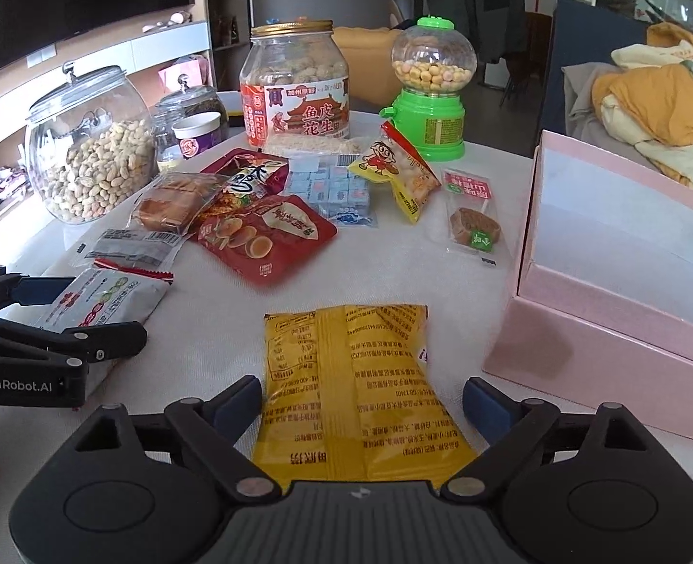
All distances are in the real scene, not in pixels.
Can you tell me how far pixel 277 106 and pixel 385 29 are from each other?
1.44 meters

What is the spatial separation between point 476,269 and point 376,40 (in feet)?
4.82

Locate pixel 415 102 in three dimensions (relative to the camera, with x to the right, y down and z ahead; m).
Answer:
(0.067, -0.178, 0.318)

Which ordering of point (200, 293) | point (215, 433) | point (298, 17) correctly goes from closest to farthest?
point (215, 433), point (200, 293), point (298, 17)

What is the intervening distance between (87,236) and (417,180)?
0.29m

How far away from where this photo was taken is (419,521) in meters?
0.05

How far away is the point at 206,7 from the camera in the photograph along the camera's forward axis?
5.344ft

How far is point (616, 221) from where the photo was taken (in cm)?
24.1

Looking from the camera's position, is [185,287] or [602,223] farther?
[602,223]

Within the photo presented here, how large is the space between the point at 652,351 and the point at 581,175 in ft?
0.63

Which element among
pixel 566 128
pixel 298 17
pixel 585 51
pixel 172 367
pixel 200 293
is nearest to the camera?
pixel 172 367

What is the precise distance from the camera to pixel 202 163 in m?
0.35

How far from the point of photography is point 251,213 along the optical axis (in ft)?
0.77

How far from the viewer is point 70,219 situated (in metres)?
0.50

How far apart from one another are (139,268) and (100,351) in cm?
9.0

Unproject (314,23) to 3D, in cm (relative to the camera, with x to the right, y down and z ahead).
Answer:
(-3.4, -25.5, 28.6)

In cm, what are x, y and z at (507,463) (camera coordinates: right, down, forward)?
(3.1, 3.5, 5.9)

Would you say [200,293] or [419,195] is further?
[419,195]

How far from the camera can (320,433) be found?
0.400 feet

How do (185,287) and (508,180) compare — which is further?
(508,180)

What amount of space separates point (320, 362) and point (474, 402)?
0.209 feet

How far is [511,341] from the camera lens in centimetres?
13.9

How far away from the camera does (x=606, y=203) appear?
23.9 cm
